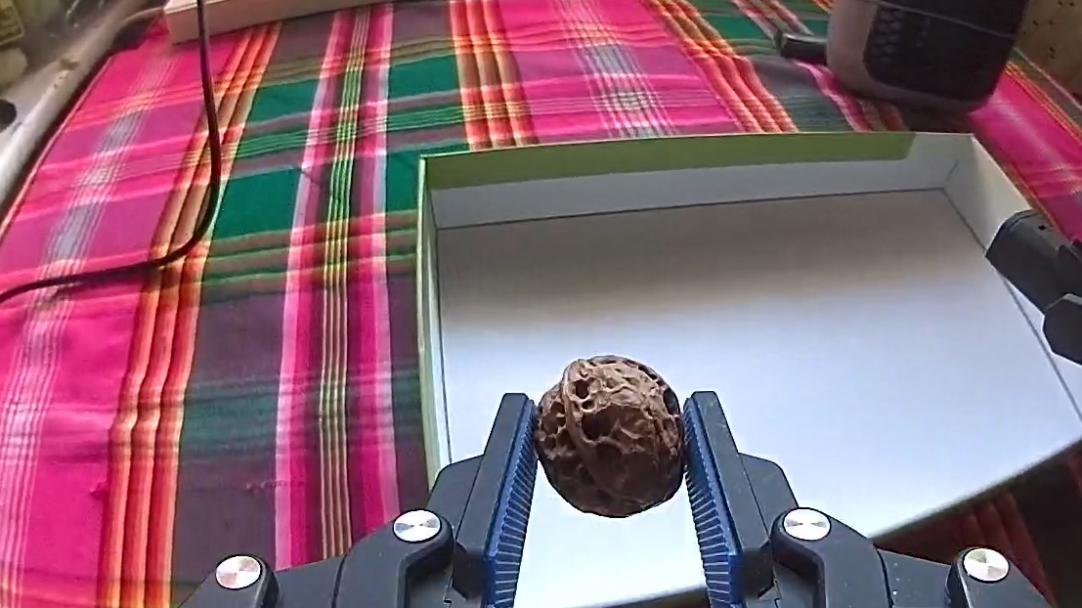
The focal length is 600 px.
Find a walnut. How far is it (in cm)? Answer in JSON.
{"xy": [609, 428], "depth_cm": 10.0}
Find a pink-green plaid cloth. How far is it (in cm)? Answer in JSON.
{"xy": [126, 437], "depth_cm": 14.6}
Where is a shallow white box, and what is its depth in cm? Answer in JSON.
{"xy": [815, 282], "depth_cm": 21.6}
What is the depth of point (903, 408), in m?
0.18
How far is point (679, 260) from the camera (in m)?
0.22
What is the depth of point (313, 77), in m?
0.28
